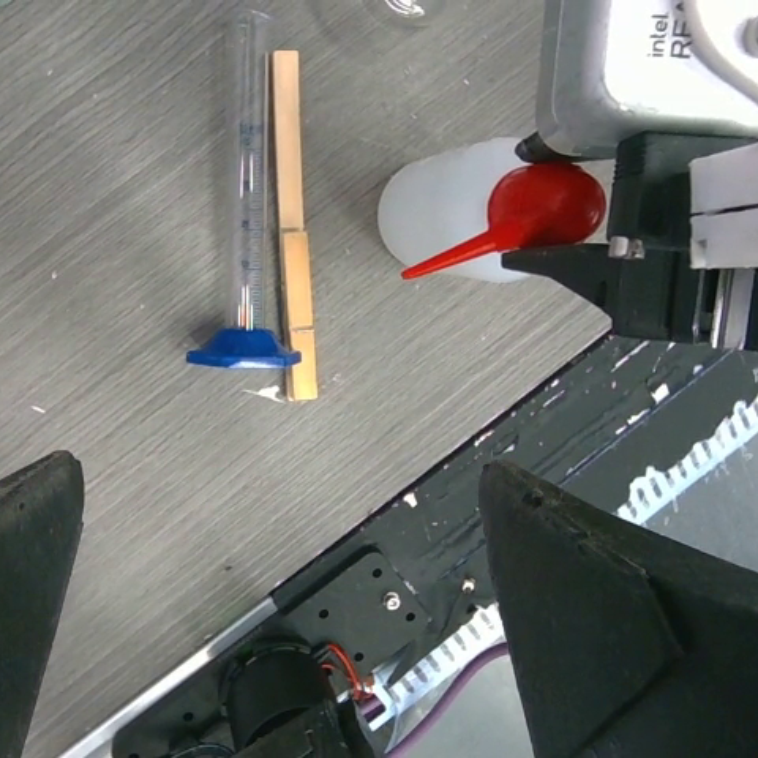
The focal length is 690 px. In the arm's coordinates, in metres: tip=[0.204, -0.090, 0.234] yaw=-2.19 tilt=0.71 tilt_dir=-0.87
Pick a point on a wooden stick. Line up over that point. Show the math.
Wooden stick: pixel (297, 285)
Where the gripper would land: (201, 344)
Error right in the image: about 0.050 m
Error up in the image: about 0.028 m
Image right, in the arm's axes = (cos(yaw), sin(yaw)) = (cos(-2.19), sin(-2.19)) = (-0.580, -0.814)
Image up, in the arm's axes = (-sin(yaw), cos(yaw)) = (0.814, -0.580)
Move = error right * image right + error up * image up = 0.050 * (-0.580, -0.814) + 0.028 * (0.814, -0.580) = (-0.006, -0.057) m
New position = tip + move = (0.204, -0.090) + (-0.006, -0.057) = (0.198, -0.147) m
Length of the move = sqrt((-0.006)^2 + (-0.057)^2) = 0.057 m
Already lined up (within 0.02 m)? 0.057 >= 0.02, so no
